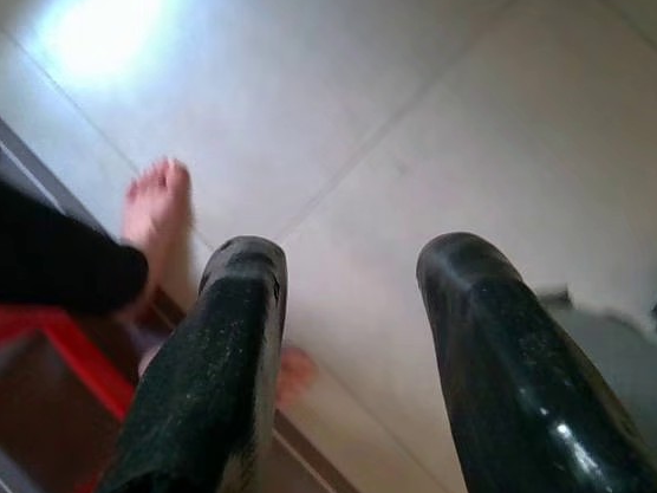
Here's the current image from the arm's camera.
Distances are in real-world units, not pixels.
Q: What is the Euclidean distance between the spot at pixel x=142, y=111 and the spot at pixel x=244, y=354?
A: 662 mm
Q: What is the Euclidean distance between the spot at pixel x=597, y=381 and the spot at pixel x=138, y=141?
A: 678 mm
Q: What is the Euclidean distance between the spot at pixel x=264, y=201 and the spot at pixel x=31, y=182?
A: 342 mm
Q: Would the spot at pixel x=264, y=201 be farther from the viewpoint than the spot at pixel x=244, y=354?
A: yes
Q: Give the depth of the spot at pixel x=138, y=141 relative to the camera.
A: 650 mm
Q: How far from the camera would you say the spot at pixel x=31, y=182 is?
A: 671 mm
Q: Estimate the distance between the camera and the spot at pixel x=142, y=111.
A: 645 mm
Q: Estimate how far from the lens the spot at pixel x=597, y=381 is.
A: 59 mm
